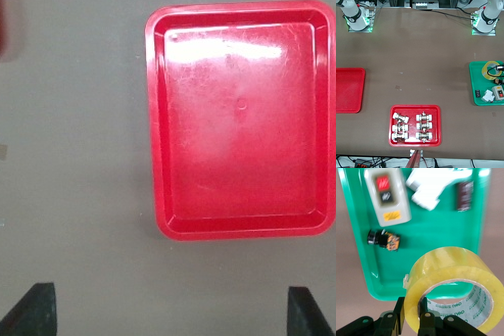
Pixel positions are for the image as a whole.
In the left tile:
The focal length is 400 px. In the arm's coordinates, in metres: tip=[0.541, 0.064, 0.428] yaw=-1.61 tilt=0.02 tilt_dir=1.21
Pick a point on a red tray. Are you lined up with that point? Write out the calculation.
Red tray: pixel (241, 121)
Where the gripper would land: (197, 158)
Offset right in the picture ≈ 0.067 m
Offset up in the picture ≈ 0.055 m
Picture right, in the arm's axes = (cos(yaw), sin(yaw)) = (cos(-1.61), sin(-1.61)) = (-0.039, -0.999)
Picture up, in the arm's axes = (-sin(yaw), cos(yaw)) = (0.999, -0.039)
Move = offset right × picture right + offset up × picture up = 0.067 × (-0.039, -0.999) + 0.055 × (0.999, -0.039) = (0.052, -0.069) m
New position = tip + move = (0.541, 0.064) + (0.052, -0.069) = (0.593, -0.005) m
Distance to move = √(0.052² + (-0.069)²) = 0.086 m
Lined up (within 0.02 m)? 0.086 ≥ 0.02, so no
